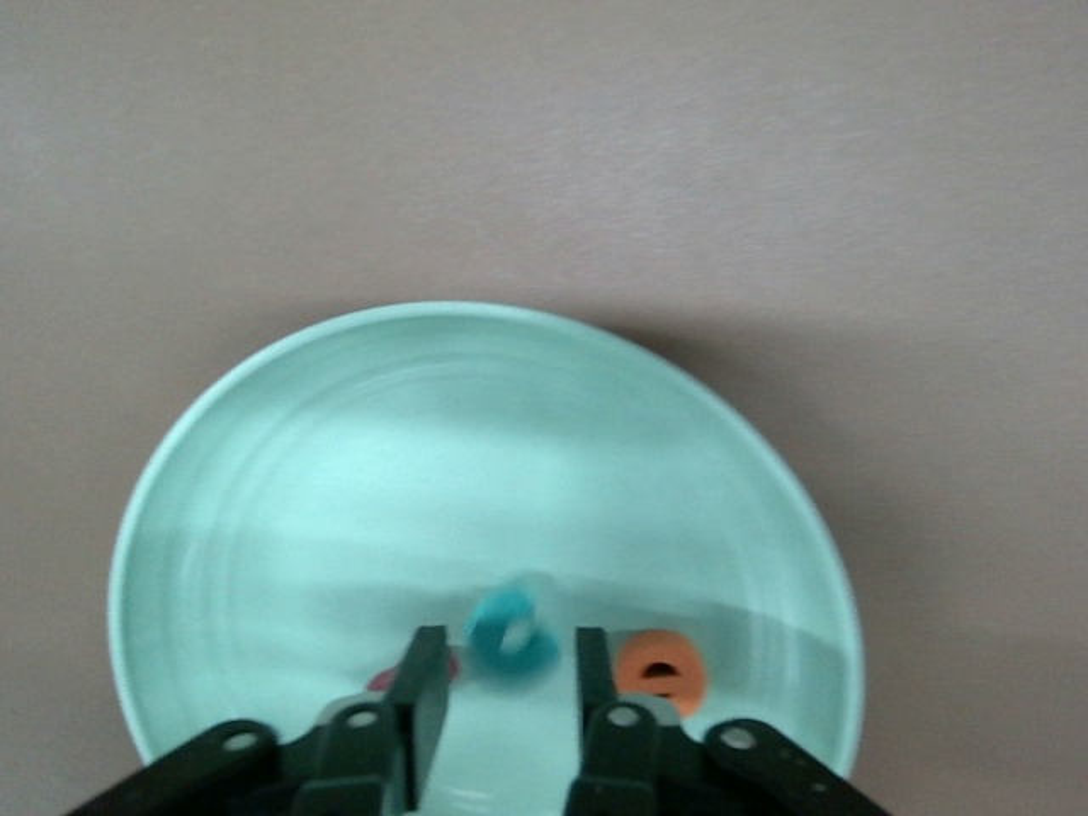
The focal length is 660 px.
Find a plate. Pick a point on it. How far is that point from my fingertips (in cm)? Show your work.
Where the fingertips would meet: at (507, 664), depth: about 16.4 cm
Plate: at (413, 458), depth: about 18.3 cm
Ahead = object depth - fingertip depth = 18.3 - 16.4 = 1.9 cm
Right of the fingertips: about -2.7 cm
Down from the fingertips: about -5.0 cm
Total distance = sqrt(ahead^2 + right^2 + down^2) = sqrt(1.9^2 + (-2.7)^2 + (-5.0)^2) = 6.0 cm
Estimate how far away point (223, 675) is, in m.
0.20
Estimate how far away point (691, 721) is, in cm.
18.8
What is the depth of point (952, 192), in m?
0.16
